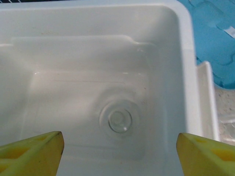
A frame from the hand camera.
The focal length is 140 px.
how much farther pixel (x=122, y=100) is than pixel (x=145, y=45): 85 millimeters
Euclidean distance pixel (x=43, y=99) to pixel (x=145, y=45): 254 millimeters
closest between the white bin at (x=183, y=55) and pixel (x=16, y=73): The white bin at (x=183, y=55)
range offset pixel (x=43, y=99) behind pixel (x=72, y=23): 130 millimeters
